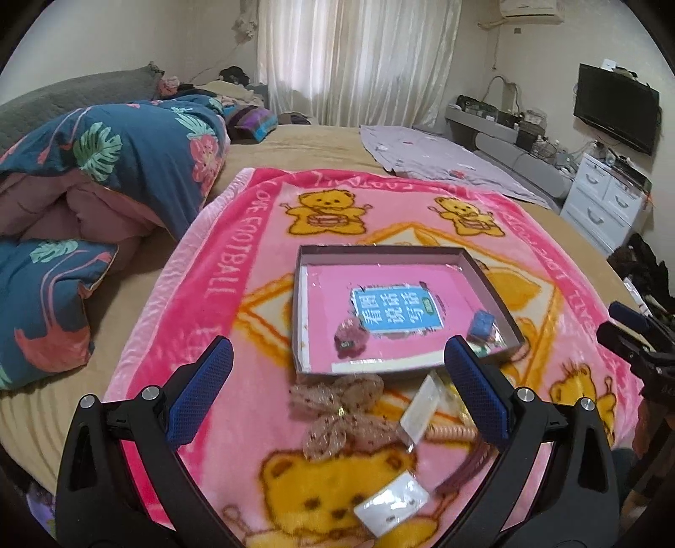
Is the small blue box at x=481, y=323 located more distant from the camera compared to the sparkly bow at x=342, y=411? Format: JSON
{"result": true}
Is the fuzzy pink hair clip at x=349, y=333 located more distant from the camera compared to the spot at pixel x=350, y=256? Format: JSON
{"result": false}
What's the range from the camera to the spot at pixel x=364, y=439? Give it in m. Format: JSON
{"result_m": 0.203}
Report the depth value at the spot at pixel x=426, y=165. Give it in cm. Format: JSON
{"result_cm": 90.7}
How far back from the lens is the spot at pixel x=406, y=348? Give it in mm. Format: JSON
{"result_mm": 314}
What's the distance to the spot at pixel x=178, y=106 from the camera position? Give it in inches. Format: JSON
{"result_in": 20.8}
